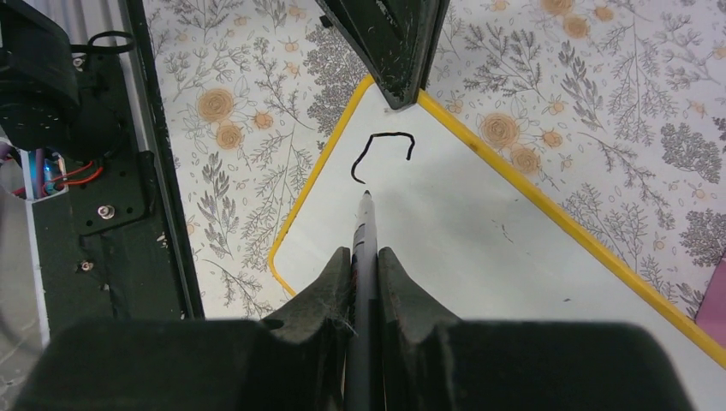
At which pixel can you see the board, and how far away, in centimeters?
[479, 232], 21.1 centimeters

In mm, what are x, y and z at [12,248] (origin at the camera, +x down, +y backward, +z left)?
(39, -363, 351)

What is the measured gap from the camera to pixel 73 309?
34.5cm

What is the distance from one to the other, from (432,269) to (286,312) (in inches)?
6.60

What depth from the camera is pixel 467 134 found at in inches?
7.58

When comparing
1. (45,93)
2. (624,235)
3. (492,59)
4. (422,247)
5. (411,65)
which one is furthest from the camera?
(492,59)

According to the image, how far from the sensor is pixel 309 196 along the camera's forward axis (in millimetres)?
265

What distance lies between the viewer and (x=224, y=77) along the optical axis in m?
0.405

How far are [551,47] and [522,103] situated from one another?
80 mm

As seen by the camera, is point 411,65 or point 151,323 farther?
point 411,65

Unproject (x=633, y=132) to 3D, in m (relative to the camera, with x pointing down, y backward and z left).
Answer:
(-0.082, -0.388, -0.283)

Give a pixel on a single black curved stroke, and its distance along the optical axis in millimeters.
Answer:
(371, 138), 222 millimeters

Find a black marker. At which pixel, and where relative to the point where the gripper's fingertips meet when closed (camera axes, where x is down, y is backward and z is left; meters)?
(365, 235), offset (-0.008, 0.001, 0.000)

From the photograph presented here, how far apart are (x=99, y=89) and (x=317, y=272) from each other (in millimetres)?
322

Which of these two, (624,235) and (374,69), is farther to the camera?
(624,235)

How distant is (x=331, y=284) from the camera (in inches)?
4.04

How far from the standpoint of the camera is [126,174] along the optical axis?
37.1cm

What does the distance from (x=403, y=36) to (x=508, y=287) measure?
5.87 inches

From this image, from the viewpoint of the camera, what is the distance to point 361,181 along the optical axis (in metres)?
0.239

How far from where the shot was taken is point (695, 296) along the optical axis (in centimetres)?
34.9
